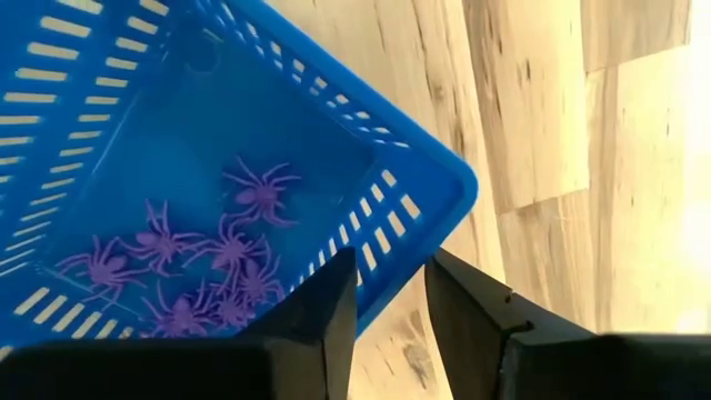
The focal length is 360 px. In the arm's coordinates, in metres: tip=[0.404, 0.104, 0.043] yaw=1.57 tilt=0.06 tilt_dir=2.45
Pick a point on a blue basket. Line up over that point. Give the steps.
Blue basket: pixel (153, 88)
Going straight down, the gripper lands at: (396, 262)
Offset right in the picture ≈ -0.087 m
Offset up in the picture ≈ 0.050 m
Picture right, in the arm's axes = (cos(yaw), sin(yaw)) = (cos(1.57), sin(1.57)) = (0.001, 1.000)
Picture up, in the arm's axes = (-sin(yaw), cos(yaw)) = (-1.000, 0.001)
Move = offset right × picture right + offset up × picture up = -0.087 × (0.001, 1.000) + 0.050 × (-1.000, 0.001) = (-0.050, -0.087) m
Target = tip + move = (0.404, 0.104) + (-0.050, -0.087) = (0.354, 0.017) m
Distance to move = √((-0.050)² + (-0.087)²) = 0.100 m
Lined up already (within 0.02 m)? 0.100 ≥ 0.02, so no
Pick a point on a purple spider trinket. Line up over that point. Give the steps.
Purple spider trinket: pixel (161, 243)
Going straight down, the gripper lands at: (396, 262)
Offset right in the picture ≈ -0.094 m
Offset up in the picture ≈ -0.014 m (measured in the arm's xy plane; from this camera angle, the point appears above the landing spot)
Picture right, in the arm's axes = (cos(yaw), sin(yaw)) = (cos(1.57), sin(1.57)) = (0.001, 1.000)
Picture up, in the arm's axes = (-sin(yaw), cos(yaw)) = (-1.000, 0.001)
Move = offset right × picture right + offset up × picture up = -0.094 × (0.001, 1.000) + (-0.014) × (-1.000, 0.001) = (0.014, -0.094) m
Target = tip + move = (0.404, 0.104) + (0.014, -0.094) = (0.418, 0.010) m
Distance to move = √(0.014² + (-0.094)²) = 0.095 m
Lined up already (within 0.02 m)? 0.095 ≥ 0.02, so no
